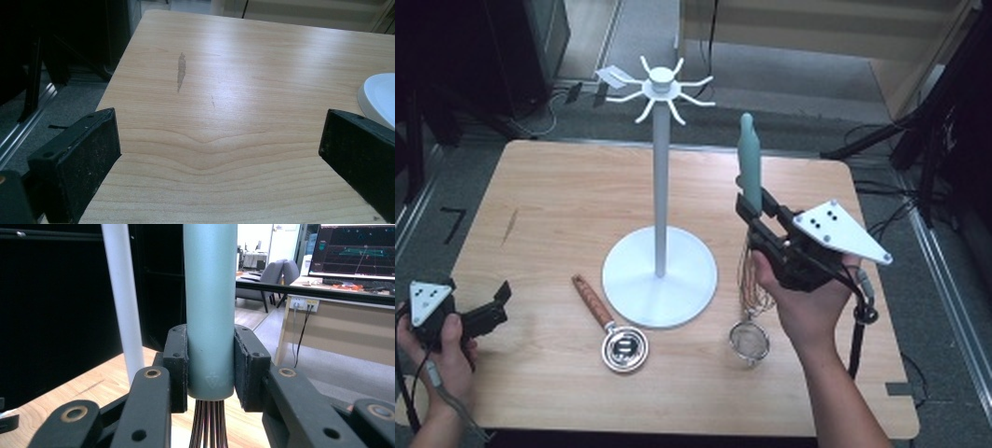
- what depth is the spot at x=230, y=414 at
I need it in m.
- 0.44 m
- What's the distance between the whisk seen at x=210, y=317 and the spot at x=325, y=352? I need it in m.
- 2.36 m
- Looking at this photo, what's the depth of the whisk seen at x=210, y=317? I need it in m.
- 0.09 m
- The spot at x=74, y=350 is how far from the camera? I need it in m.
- 1.23 m
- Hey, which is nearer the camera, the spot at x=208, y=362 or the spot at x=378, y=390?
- the spot at x=208, y=362
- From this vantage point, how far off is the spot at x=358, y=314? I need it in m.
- 1.22 m
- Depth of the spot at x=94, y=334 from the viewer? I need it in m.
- 1.32 m
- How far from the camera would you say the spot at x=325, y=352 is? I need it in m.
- 2.04 m
